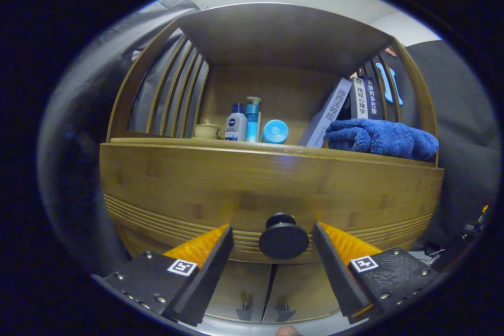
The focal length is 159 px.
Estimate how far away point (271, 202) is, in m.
0.133
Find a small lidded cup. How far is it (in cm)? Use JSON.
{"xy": [206, 129], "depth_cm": 38.5}
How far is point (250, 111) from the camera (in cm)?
40.3
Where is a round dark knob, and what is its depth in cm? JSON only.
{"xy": [283, 236], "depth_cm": 10.4}
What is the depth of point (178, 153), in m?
0.127
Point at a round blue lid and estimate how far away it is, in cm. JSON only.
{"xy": [275, 131], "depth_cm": 18.4}
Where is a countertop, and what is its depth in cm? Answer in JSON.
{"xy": [162, 141], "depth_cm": 13.4}
